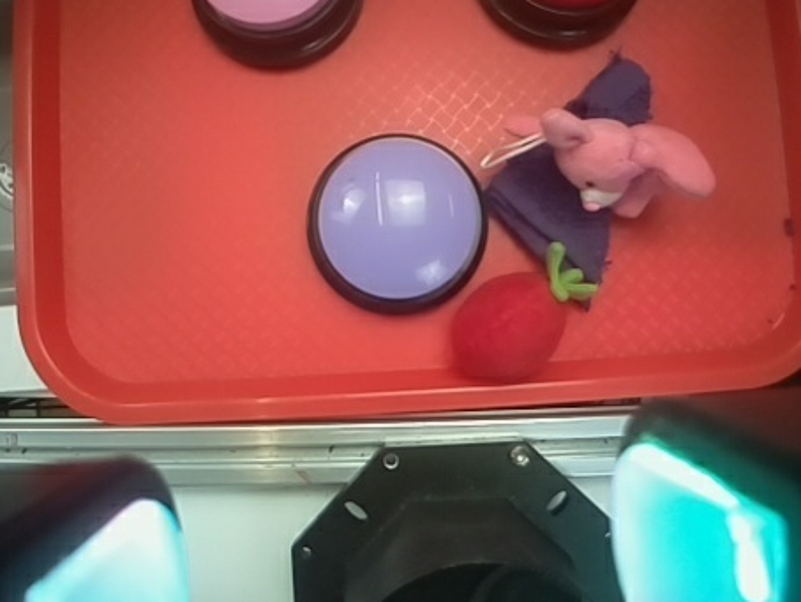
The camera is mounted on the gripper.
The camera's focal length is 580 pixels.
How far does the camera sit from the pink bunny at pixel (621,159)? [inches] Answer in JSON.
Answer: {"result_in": 9.7}
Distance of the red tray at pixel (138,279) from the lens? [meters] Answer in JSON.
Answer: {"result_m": 0.283}
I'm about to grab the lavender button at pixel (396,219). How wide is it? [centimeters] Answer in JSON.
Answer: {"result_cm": 7.9}
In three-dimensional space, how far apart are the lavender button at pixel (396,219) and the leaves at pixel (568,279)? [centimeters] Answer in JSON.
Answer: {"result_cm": 8.0}
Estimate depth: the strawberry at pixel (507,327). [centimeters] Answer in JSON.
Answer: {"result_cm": 24.8}
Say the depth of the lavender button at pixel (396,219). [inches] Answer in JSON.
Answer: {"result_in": 10.1}
